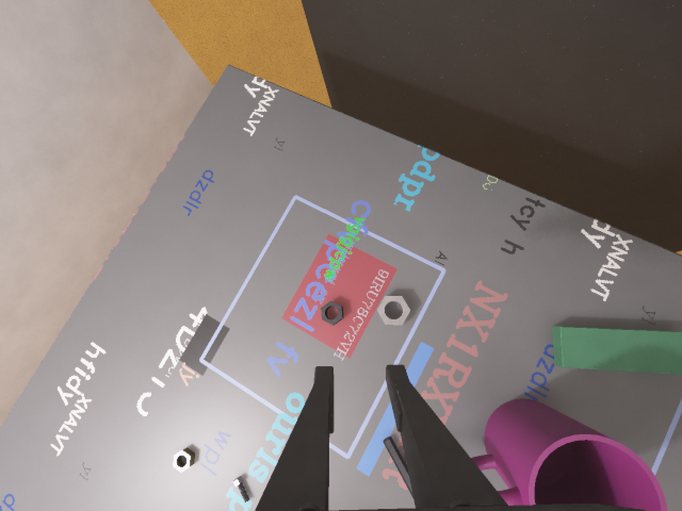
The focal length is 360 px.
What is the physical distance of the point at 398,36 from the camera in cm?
46.8

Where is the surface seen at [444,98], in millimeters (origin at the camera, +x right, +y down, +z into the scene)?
(153, -231, 533)

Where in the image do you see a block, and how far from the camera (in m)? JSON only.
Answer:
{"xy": [618, 349], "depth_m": 0.288}

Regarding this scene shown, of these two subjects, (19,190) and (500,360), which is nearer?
(500,360)

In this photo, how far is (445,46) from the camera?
1.452ft

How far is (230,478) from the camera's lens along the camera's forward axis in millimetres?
328

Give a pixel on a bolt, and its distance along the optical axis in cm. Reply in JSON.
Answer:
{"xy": [241, 488], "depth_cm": 31.9}

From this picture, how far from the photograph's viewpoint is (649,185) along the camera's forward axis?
485 millimetres

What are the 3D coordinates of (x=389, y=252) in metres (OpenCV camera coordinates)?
(0.046, -0.003, 0.347)

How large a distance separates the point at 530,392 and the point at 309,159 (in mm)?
298

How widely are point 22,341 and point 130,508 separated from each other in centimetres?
26.8

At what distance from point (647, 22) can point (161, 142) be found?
54.6 centimetres

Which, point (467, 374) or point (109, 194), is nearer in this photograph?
point (467, 374)

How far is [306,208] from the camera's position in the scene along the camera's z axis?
36.8 cm

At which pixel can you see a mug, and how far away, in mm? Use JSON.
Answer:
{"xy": [568, 466], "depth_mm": 288}

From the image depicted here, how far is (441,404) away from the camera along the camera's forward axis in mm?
314

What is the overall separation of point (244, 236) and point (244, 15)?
1.30 metres

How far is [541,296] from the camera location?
12.57 inches

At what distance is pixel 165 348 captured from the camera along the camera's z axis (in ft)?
1.18

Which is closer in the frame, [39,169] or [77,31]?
[77,31]

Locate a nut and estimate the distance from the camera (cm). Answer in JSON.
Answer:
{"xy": [400, 302], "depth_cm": 32.3}
